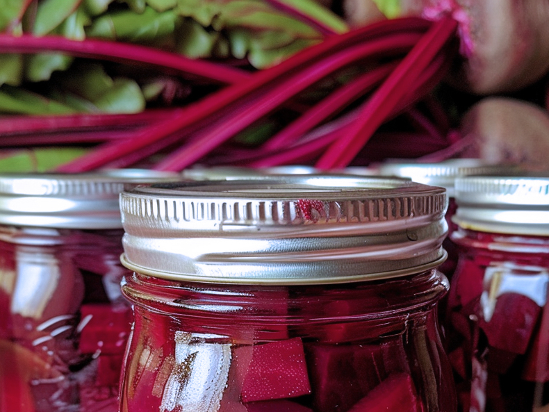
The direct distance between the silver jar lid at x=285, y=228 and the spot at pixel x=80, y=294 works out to 0.131 m.
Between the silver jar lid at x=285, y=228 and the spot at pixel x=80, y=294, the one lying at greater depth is the spot at pixel x=80, y=294.
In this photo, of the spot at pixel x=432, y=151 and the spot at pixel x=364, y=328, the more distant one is the spot at pixel x=432, y=151.
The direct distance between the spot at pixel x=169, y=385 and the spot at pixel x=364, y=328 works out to 0.049 m.
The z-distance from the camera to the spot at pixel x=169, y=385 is 0.280 m.
